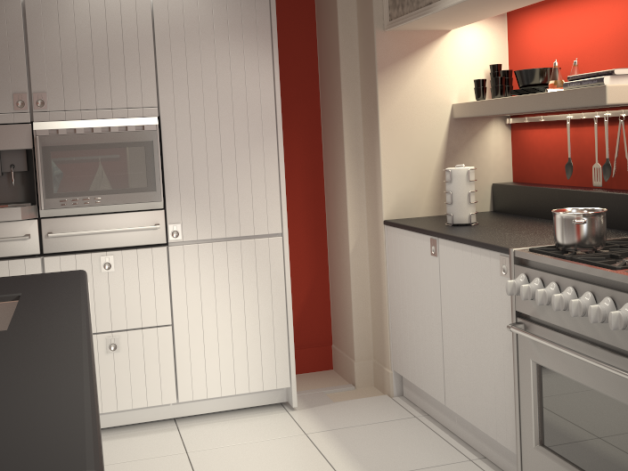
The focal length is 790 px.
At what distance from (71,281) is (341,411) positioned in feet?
6.66

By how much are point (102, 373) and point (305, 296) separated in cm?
151

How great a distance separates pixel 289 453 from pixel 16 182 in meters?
1.95

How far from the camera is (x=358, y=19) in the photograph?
4567mm

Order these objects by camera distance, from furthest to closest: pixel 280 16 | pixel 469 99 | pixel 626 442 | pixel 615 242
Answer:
pixel 280 16 → pixel 469 99 → pixel 615 242 → pixel 626 442

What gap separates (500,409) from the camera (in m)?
3.41

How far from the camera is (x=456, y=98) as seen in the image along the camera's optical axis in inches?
178

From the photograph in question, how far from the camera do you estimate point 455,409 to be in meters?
3.82

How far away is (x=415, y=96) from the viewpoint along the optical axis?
14.6 feet

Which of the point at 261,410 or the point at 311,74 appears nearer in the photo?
the point at 261,410

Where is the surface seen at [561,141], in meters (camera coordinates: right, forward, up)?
(1.31, 4.19, 0.50)

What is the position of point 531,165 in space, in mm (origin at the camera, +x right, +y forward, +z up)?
(1227, 4482, 399)

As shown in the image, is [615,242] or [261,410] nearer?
[615,242]

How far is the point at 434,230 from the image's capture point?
3.90m

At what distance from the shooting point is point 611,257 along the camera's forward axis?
2.89m

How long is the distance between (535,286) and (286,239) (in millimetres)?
1656

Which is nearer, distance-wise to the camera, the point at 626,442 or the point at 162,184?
the point at 626,442

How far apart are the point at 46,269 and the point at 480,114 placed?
2.39 metres

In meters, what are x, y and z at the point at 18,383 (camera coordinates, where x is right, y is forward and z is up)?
(-0.60, 1.60, -0.30)

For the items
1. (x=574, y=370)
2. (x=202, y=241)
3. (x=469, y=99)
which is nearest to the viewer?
(x=574, y=370)

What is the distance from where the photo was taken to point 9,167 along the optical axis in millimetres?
3993

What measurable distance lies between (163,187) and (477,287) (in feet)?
5.68

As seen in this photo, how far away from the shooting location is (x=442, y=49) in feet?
14.7
